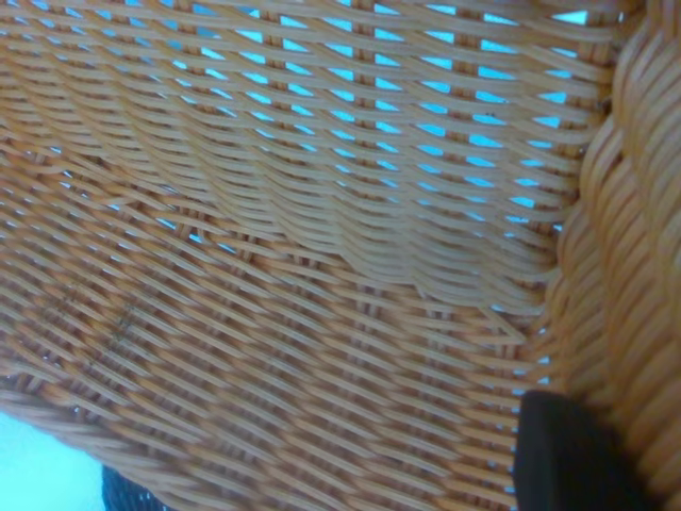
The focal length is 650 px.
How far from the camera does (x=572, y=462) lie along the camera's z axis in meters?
0.093

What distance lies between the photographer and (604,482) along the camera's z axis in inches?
3.44

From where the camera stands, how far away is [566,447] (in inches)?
3.85

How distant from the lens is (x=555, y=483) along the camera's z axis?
0.292 feet

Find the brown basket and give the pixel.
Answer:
(298, 319)

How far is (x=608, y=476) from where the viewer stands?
9.0 cm
